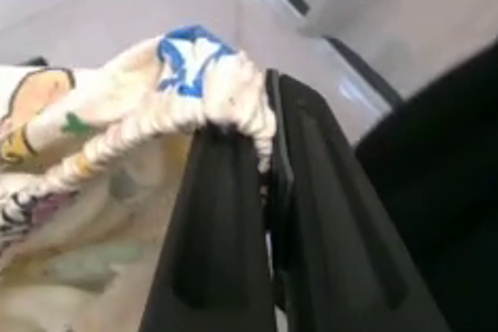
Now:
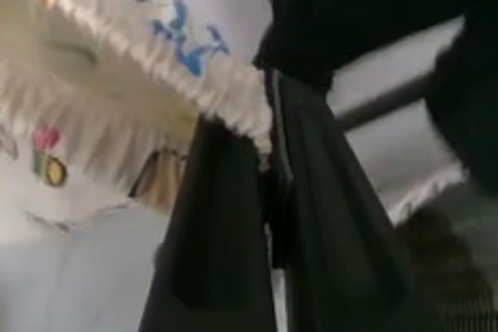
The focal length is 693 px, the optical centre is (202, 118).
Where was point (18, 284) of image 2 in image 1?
out of view
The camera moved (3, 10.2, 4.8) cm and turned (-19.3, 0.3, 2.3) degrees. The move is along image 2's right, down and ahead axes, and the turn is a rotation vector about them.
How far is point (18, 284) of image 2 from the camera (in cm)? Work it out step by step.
Same point in image 1: out of view, so can't triangulate
Depth by eye: about 86.9 cm
